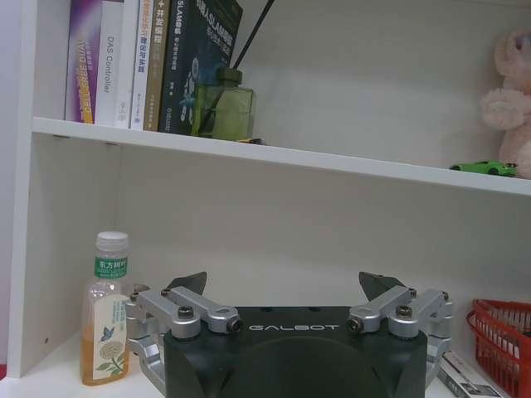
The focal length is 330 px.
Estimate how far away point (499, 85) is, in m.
0.611
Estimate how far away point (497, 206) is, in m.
0.638
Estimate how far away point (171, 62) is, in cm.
43.8
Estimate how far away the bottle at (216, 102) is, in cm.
51.2
